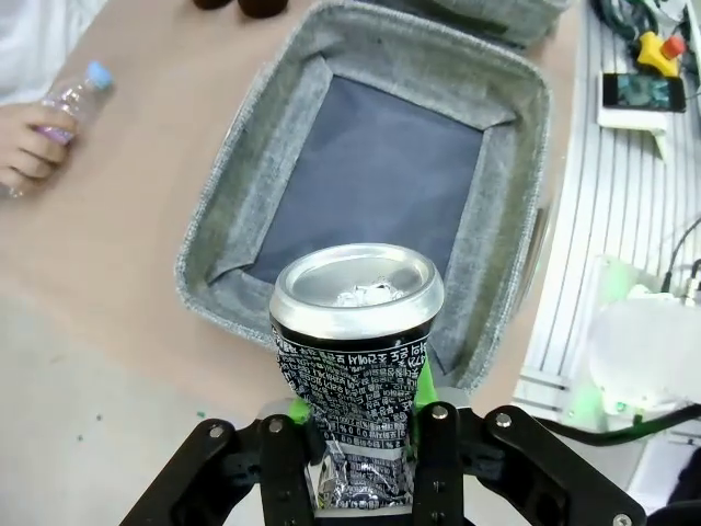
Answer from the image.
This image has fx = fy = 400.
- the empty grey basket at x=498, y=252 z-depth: 32.1 centimeters
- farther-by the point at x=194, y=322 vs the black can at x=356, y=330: 22.9 centimeters
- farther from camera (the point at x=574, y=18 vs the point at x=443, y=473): The point at x=574, y=18
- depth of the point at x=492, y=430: 9.7 centimeters
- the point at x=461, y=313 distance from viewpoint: 32.6 centimeters
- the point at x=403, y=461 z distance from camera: 11.4 centimeters
